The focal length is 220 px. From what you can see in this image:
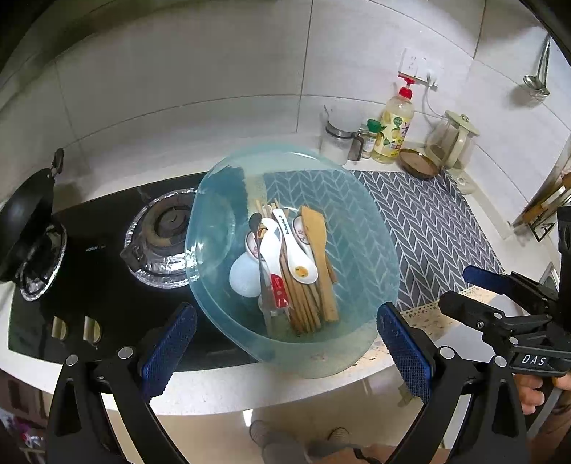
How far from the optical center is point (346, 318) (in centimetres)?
30.7

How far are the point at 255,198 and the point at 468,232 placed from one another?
0.555 m

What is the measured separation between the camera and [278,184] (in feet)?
1.536

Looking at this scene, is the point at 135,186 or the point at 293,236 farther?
the point at 135,186

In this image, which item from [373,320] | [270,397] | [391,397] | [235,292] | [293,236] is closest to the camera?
[373,320]

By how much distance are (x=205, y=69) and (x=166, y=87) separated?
0.096 meters

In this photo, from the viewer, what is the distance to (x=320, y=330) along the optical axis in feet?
0.931

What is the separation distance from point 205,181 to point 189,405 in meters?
0.311

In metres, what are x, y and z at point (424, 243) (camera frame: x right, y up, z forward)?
(0.300, -0.022, 0.414)

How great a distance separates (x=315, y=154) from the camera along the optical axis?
37.6cm

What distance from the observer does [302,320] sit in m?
0.285

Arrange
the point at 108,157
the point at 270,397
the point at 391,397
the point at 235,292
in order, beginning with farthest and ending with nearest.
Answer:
the point at 391,397 → the point at 108,157 → the point at 235,292 → the point at 270,397

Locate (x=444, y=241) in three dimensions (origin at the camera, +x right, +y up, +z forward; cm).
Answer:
(36.7, -1.7, 42.4)

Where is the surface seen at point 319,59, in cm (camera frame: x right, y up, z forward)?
(7.8, 40.4, 40.4)

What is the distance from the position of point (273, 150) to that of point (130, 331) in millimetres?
381

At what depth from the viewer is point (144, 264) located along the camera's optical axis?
325mm

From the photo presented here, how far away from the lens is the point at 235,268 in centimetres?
32.6

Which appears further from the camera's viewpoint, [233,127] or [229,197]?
[233,127]

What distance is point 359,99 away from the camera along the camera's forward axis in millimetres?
505

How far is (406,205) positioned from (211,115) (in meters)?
0.513

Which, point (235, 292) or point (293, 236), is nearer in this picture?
point (235, 292)

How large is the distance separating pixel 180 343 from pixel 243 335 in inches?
3.83

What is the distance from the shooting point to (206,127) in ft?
1.570
